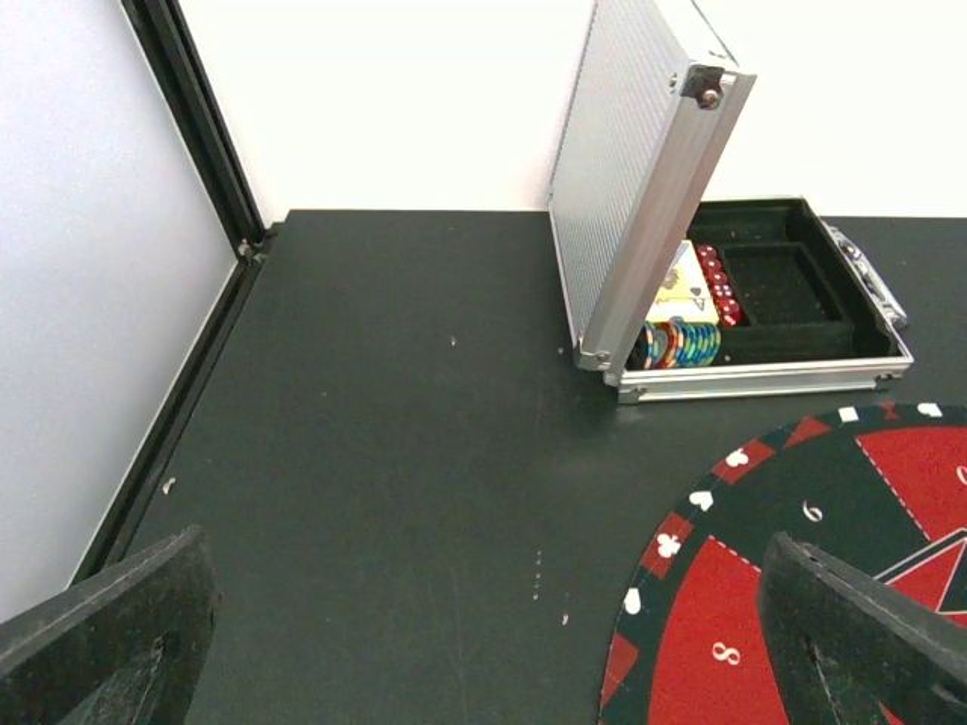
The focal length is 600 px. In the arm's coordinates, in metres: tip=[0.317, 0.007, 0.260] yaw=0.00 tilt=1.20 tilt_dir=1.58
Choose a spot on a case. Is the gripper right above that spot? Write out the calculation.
Case: pixel (659, 97)
Where the gripper would land: below the picture
Error right in the picture ≈ 0.079 m
Error up in the picture ≈ 0.248 m
Picture right, in the arm's axes = (cos(yaw), sin(yaw)) = (cos(0.00), sin(0.00)) = (1.000, 0.000)
Picture up, in the arm's axes = (-sin(yaw), cos(yaw)) = (0.000, 1.000)
Move = error right × picture right + error up × picture up = 0.079 × (1.000, 0.000) + 0.248 × (0.000, 1.000) = (0.079, 0.248) m
Target = tip + move = (0.317, 0.007) + (0.079, 0.248) = (0.396, 0.255) m
Length of the move = √(0.079² + 0.248²) = 0.260 m
Lined up (within 0.02 m)? 0.260 ≥ 0.02, so no
